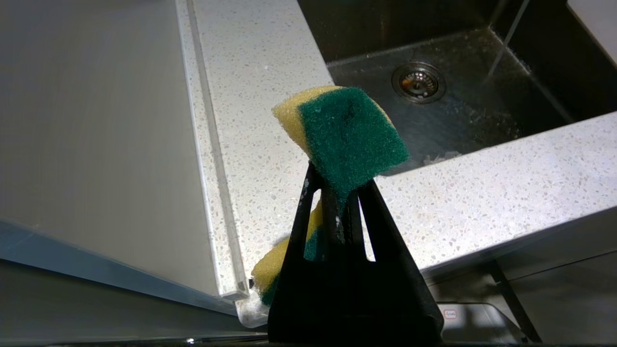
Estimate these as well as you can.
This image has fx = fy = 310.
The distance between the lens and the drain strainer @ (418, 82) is 66.9 cm.
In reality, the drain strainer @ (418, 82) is 11.3 cm wide.
